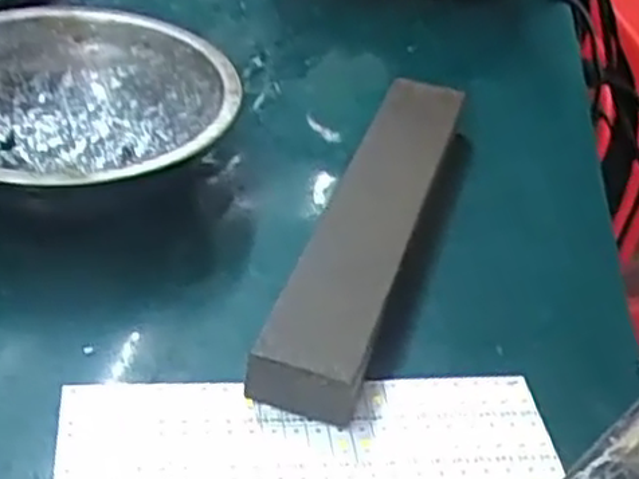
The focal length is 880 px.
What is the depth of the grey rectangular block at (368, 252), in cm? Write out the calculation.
Edge pixels: (412, 79), (293, 414)
True size ≈ 12.7 cm
Size in pixels = √((412 - 293)² + (414 - 79)²) = 356 px
Depth = focal length × true size / size in pixels = 880 × 12.7 / 356 = 31.4 cm
